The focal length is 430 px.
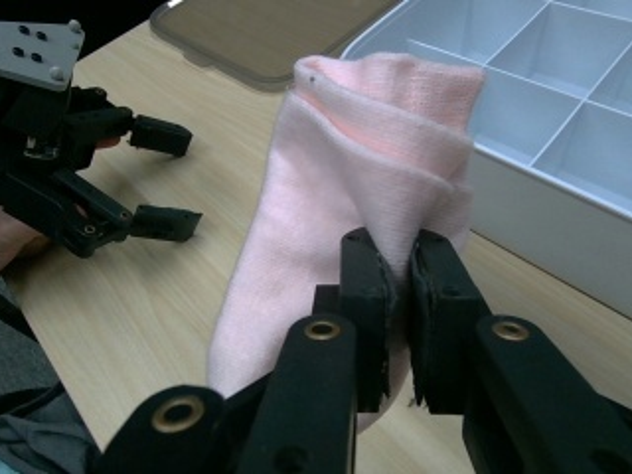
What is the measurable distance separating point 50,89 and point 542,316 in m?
0.281

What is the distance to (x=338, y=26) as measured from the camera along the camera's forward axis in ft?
1.317

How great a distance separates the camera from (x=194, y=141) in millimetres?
357

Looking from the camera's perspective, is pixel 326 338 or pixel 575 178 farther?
pixel 575 178

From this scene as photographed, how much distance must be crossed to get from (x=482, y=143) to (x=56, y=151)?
263 mm

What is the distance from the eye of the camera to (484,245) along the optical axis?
0.247 m

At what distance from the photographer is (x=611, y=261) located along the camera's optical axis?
0.179 m

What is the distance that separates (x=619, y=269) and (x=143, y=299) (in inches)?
10.44

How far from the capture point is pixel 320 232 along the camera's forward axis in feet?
0.326

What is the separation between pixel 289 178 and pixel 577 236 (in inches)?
5.84

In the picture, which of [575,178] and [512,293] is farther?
[575,178]

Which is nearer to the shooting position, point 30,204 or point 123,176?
point 30,204

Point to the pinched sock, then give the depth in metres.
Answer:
(362, 178), 0.088 metres

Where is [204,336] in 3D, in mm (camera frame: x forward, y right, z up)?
(257, -64, -58)

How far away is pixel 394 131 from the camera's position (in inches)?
3.31

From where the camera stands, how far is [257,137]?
34.4cm

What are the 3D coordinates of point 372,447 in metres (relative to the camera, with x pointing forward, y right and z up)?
(0.203, 0.027, -0.101)

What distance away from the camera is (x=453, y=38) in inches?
12.47

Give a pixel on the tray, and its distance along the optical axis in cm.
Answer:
[629,245], 16.4 cm
